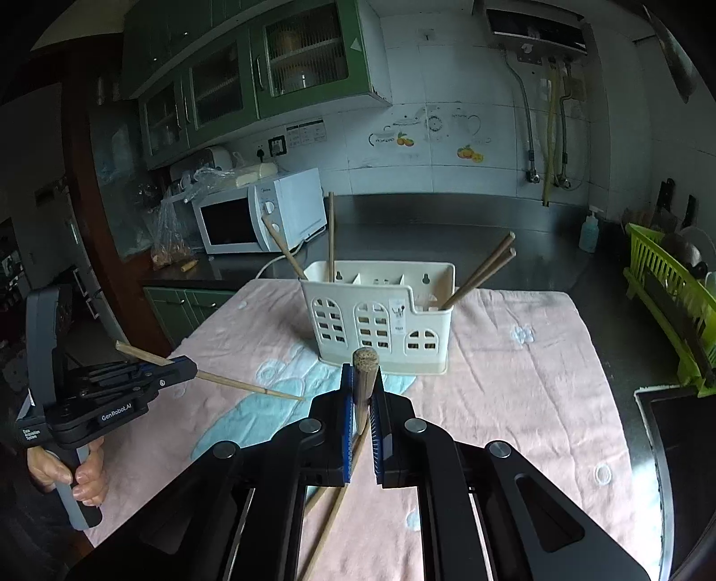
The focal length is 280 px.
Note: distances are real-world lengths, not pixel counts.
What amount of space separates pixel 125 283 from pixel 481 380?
1.441 meters

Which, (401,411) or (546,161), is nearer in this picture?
(401,411)

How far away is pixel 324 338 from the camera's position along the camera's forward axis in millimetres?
396

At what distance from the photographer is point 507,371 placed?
13.67 inches

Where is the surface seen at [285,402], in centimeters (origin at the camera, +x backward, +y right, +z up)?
(-35.7, -9.9, -13.7)

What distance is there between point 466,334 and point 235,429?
38.4 cm

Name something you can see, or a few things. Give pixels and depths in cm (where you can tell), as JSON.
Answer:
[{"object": "dark hob", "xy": [680, 452]}, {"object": "cream utensil holder", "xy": [381, 322], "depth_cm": 34.1}]

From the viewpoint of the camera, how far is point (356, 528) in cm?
20.5

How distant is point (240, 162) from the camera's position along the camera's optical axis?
0.987 metres

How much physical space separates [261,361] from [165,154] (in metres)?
1.084

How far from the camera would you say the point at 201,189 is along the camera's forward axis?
33.56 inches

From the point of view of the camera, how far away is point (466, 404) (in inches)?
12.47

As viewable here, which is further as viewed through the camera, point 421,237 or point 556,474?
point 421,237

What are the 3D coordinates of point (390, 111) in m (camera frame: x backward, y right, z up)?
(-0.840, 0.126, 0.718)

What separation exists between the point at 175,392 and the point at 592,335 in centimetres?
75.9

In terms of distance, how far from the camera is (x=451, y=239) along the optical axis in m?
0.848

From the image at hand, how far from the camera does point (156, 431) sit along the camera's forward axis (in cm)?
31.0

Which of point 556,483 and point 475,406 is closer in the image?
point 556,483
